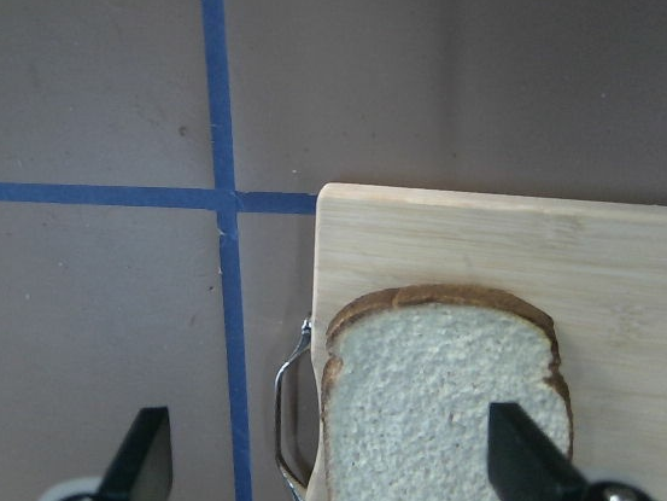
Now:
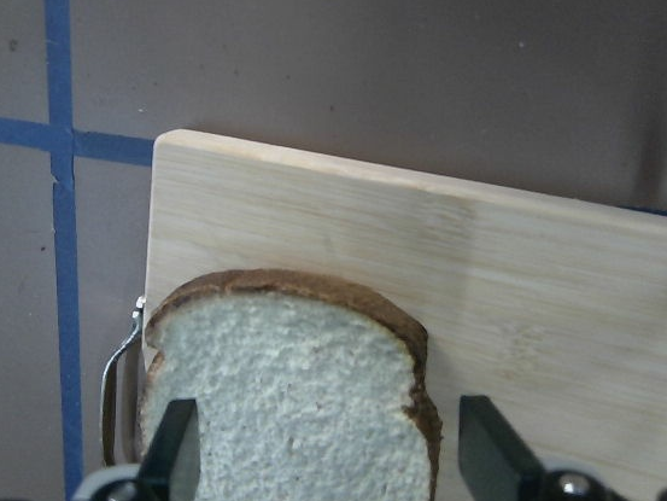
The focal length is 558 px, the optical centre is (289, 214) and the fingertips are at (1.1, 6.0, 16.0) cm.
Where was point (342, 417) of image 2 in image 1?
[494, 392]
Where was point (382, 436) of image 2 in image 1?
[528, 402]
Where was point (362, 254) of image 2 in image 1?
[495, 265]
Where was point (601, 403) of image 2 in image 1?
out of view
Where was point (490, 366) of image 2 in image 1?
[603, 339]
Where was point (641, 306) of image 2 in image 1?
out of view
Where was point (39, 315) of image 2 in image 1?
[208, 342]
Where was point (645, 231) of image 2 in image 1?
out of view
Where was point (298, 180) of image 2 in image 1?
[439, 215]
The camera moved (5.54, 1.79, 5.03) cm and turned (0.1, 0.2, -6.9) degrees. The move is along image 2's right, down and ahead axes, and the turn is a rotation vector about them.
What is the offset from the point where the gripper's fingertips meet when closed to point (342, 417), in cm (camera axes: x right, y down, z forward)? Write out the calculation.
In image 1: (494, 392)
Lens distortion: small
Corrected for the turn = (494, 392) rotated by (-0.1, -0.2, 6.9) degrees = (469, 416)
Parallax in x = 469 − 342 = 127 px
Pixels from centre = 469 − 289 = 180 px
Depth = (focal length × move right − pixels from centre × move ahead) ÷ parallax = (558 × 5.54 − 180 × 5.03) ÷ 127 = (3091.32 − 905.4) ÷ 127 = 2185.92 ÷ 127 = 17.2 cm
Right of the camera = (x − centre x) × depth ÷ focal length = (342 − 289) × 17.2 ÷ 558 = 1.6 cm
Down from the camera = (y − centre y) × depth ÷ focal length = (417 − 214) × 17.2 ÷ 558 = 6.3 cm
Offset = (right, down, depth) − fingertips = (1.6, 6.3, 17.2) − (1.1, 6.0, 16.0) = (0.5, 0.3, 1.2) cm
Would the fingertips close on that exact spot? maybe
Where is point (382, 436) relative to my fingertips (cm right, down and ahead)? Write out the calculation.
In image 1: (528, 402)
Lens distortion: small
Corrected for the turn = (528, 402) rotated by (-0.1, -0.2, 6.9) degrees = (502, 430)
Parallax in x = 502 − 382 = 120 px
Pixels from centre = 502 − 289 = 213 px
Depth = (focal length × move right − pixels from centre × move ahead) ÷ parallax = (558 × 5.54 − 213 × 5.03) ÷ 120 = (3091.32 − 1071.39) ÷ 120 = 2019.93 ÷ 120 = 16.8 cm
Right of the camera = (x − centre x) × depth ÷ focal length = (382 − 289) × 16.8 ÷ 558 = 2.8 cm
Down from the camera = (y − centre y) × depth ÷ focal length = (436 − 214) × 16.8 ÷ 558 = 6.7 cm
Offset = (right, down, depth) − fingertips = (2.8, 6.7, 16.8) − (1.1, 6.0, 16.0) = (1.7, 0.7, 0.8) cm
Would the fingertips close on that exact spot? maybe
